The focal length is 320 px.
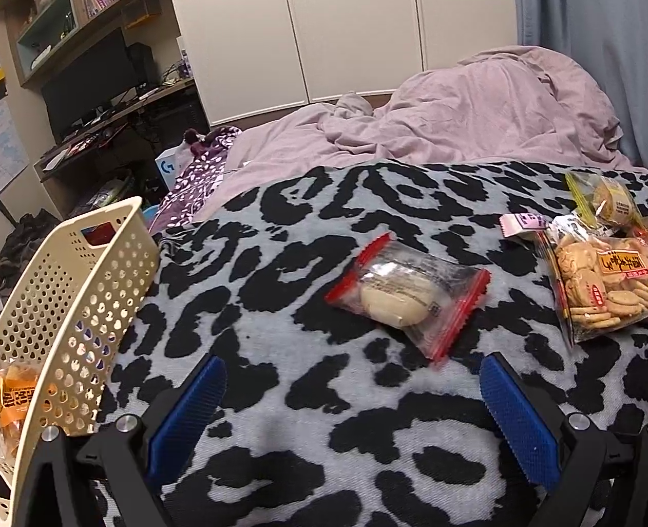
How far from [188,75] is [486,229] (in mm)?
1469

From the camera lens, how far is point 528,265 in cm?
17.1

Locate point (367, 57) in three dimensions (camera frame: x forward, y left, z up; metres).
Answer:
(0.975, -0.145, 0.757)

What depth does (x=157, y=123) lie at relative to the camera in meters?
1.193

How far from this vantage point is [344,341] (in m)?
0.162

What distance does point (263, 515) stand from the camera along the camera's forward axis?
0.104 meters

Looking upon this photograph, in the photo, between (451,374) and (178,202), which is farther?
(178,202)

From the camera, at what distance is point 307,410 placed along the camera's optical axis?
0.139m

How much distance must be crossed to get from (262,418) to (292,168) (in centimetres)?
56.8

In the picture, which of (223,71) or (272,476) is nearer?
(272,476)

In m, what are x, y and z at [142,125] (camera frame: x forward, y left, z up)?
(1.327, 0.953, 0.708)

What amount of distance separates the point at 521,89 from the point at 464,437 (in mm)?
787

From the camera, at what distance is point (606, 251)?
129 millimetres

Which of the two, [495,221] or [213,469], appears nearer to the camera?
[213,469]

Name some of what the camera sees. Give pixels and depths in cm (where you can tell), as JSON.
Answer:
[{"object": "cream perforated basket", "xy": [62, 311]}, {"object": "pale round cake", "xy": [407, 293], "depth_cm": 14.9}, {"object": "monitor", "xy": [92, 80]}, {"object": "rumpled pink duvet", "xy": [456, 120], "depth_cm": 65.8}, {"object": "orange snack pack", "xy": [12, 396]}]

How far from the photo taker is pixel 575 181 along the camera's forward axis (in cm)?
17.6

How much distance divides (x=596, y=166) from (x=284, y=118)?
0.957m

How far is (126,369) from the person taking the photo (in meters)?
0.173
